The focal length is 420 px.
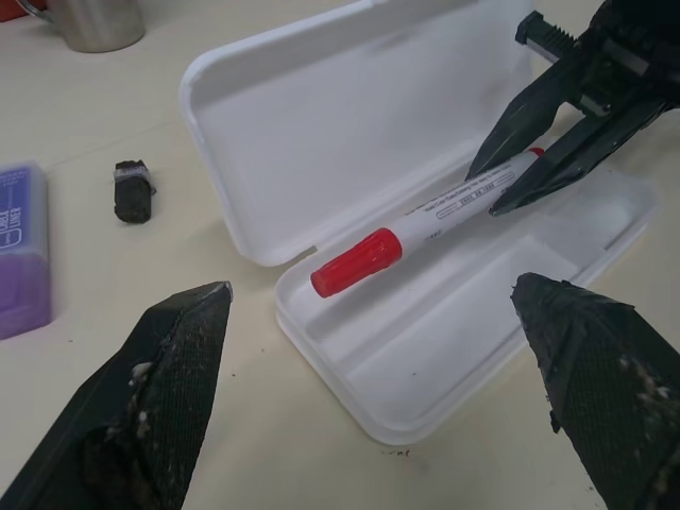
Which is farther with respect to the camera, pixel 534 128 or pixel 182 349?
pixel 534 128

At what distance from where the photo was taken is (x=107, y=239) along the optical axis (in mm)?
228

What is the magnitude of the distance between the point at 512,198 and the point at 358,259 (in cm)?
7.3

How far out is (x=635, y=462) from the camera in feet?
0.20

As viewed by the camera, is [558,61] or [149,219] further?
[149,219]

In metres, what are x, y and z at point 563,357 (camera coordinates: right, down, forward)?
(0.044, 0.020, 0.081)

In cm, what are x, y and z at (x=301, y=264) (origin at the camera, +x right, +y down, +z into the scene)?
(-1.8, 0.3, 20.3)

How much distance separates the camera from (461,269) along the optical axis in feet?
0.66

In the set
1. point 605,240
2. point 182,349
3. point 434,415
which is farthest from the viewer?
point 605,240

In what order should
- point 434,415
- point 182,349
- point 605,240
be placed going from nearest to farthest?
1. point 182,349
2. point 434,415
3. point 605,240

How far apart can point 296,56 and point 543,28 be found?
11.7 centimetres

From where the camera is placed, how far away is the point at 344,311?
191mm

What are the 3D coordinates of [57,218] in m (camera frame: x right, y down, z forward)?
(-0.163, -0.022, 0.240)

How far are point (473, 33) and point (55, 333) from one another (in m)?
0.24

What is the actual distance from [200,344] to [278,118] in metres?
0.11

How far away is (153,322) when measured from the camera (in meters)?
0.07

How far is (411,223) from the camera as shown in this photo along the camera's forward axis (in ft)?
0.54

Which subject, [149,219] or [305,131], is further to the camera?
[149,219]

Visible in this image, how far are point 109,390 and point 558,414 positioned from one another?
8.2cm

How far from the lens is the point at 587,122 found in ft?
0.57

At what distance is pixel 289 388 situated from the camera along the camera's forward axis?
0.563 ft

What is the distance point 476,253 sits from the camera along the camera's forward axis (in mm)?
205

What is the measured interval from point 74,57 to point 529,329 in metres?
0.44
